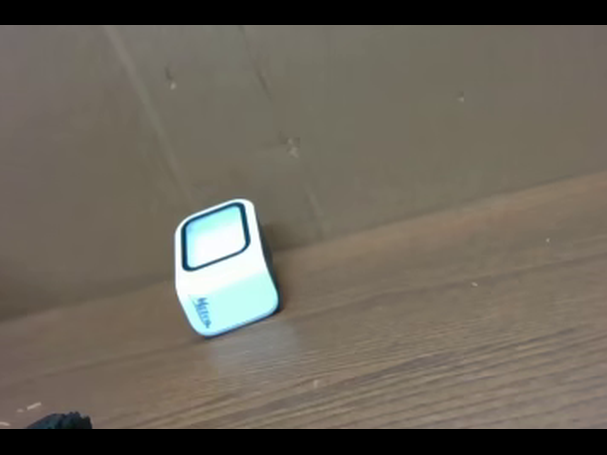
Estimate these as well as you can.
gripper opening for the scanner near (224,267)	9.4 centimetres
